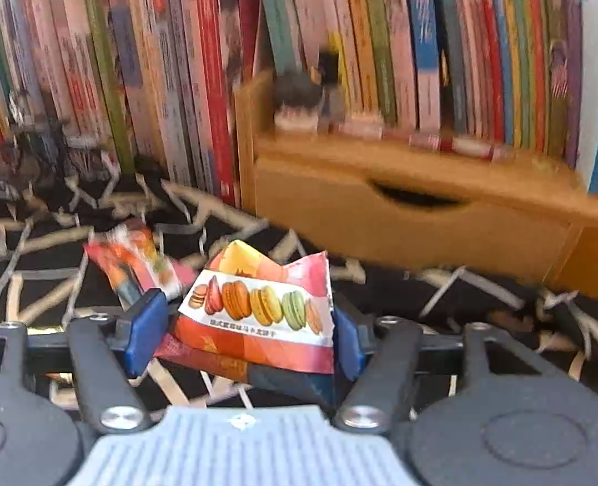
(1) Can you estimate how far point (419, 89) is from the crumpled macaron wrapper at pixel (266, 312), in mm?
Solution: Roughly 230 mm in a straight line.
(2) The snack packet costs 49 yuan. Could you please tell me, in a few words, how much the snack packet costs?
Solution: 49 yuan
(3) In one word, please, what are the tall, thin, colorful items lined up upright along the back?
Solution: Books
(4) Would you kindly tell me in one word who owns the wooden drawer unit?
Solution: Unknown
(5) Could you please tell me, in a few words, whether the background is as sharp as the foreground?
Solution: No, it's slightly blurrier.
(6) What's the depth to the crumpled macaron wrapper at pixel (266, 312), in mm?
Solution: It's about 121 mm away.
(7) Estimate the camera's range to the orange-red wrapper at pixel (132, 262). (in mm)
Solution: Roughly 269 mm from the viewpoint.
